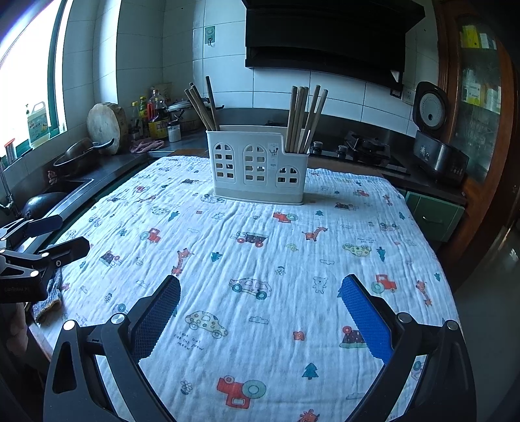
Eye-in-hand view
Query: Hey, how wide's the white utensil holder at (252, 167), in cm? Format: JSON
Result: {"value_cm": 18.8}
